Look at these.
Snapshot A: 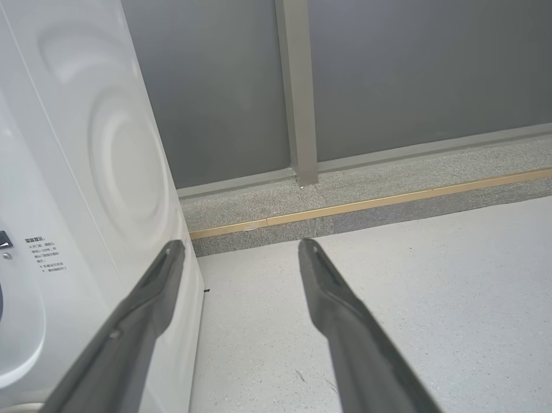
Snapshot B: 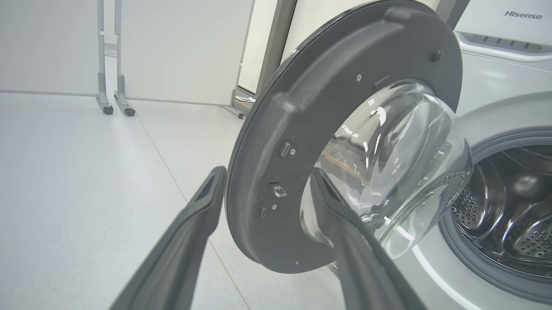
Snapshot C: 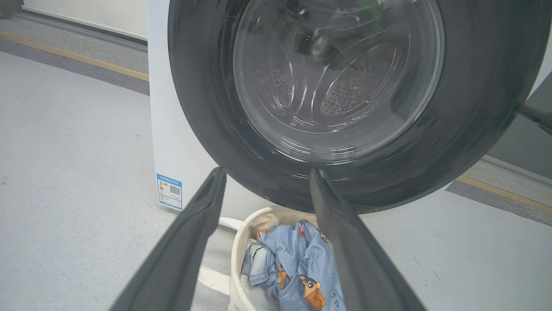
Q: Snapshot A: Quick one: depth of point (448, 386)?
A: 23.6 inches
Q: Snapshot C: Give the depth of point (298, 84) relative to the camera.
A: 15.3 inches
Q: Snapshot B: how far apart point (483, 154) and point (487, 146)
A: 0.7 inches
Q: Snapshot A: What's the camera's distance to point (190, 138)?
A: 49.6 inches
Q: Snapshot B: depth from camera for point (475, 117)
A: 17.7 inches
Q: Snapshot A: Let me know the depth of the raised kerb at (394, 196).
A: 45.2 inches
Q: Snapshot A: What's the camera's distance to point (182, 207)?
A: 50.6 inches
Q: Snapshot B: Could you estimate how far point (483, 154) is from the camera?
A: 17.7 inches
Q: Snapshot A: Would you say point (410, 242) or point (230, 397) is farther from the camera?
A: Point (410, 242)
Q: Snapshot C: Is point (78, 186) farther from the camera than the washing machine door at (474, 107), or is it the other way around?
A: Point (78, 186)
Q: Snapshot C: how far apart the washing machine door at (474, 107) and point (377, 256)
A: 13.8 inches
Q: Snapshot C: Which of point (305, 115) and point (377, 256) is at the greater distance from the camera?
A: Point (305, 115)
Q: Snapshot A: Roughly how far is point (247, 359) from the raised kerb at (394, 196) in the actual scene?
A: 31.6 inches
